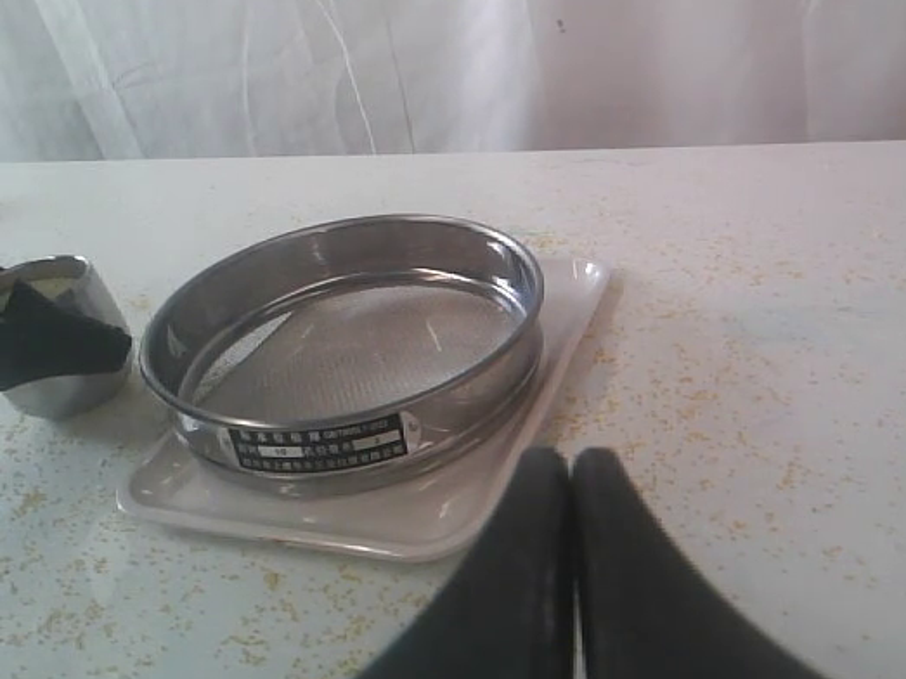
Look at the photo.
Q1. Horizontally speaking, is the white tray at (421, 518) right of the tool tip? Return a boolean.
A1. False

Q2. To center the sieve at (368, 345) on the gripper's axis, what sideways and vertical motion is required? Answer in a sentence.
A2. The in-plane displacement from the gripper axis to the sieve at (368, 345) amounts to 10.6 cm left and 13.2 cm down.

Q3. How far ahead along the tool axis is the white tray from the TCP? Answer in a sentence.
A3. The remaining forward travel before the fingers are even with the white tray is 21.8 cm.

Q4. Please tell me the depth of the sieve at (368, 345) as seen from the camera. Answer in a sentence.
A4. The z-distance from the camera to the sieve at (368, 345) is 50.0 cm.

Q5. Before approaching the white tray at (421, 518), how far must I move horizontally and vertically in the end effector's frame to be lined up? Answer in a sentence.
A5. To line the gripper up with the white tray at (421, 518) in its own frame, it should move 5.7 cm left and 15.3 cm down.

